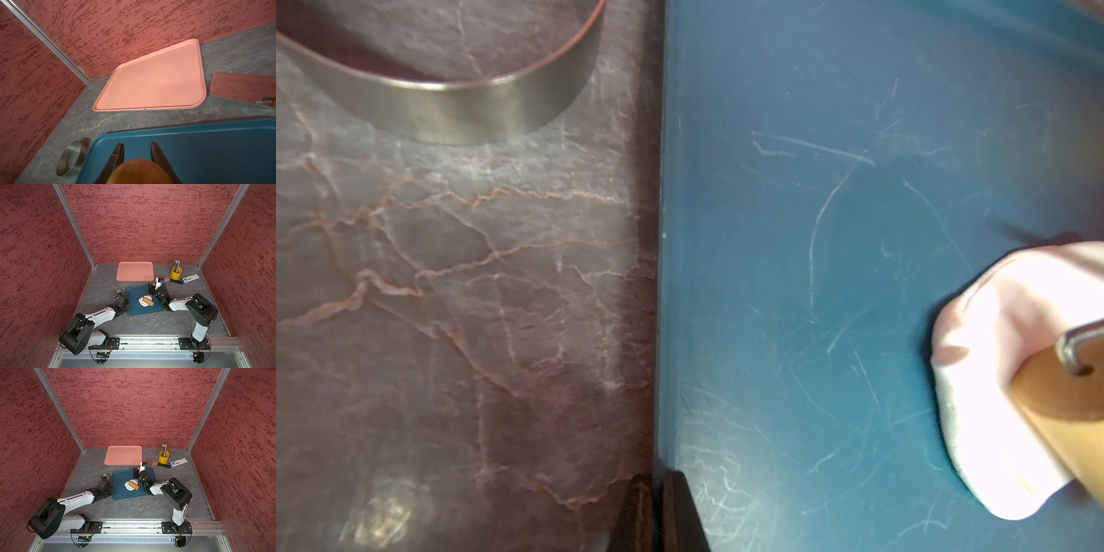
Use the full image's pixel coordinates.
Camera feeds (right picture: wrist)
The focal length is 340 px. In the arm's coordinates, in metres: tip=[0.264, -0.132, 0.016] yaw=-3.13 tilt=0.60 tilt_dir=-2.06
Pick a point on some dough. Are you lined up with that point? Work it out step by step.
Dough: pixel (992, 374)
Spot straight below the gripper: (651, 477)
Error right in the image ≈ 0.123 m
Error up in the image ≈ 0.026 m
Image right, in the arm's axes = (cos(yaw), sin(yaw)) = (cos(-3.13), sin(-3.13)) = (-1.000, -0.012)
Image up, in the arm's axes = (-sin(yaw), cos(yaw)) = (0.012, -1.000)
Move = error right * image right + error up * image up = 0.123 * (-1.000, -0.012) + 0.026 * (0.012, -1.000) = (-0.123, -0.027) m
Goal = tip + move = (0.264, -0.132) + (-0.123, -0.027) = (0.141, -0.159) m
Distance to move = sqrt((-0.123)^2 + (-0.027)^2) = 0.126 m
Lined up (within 0.02 m)? 0.126 >= 0.02, so no
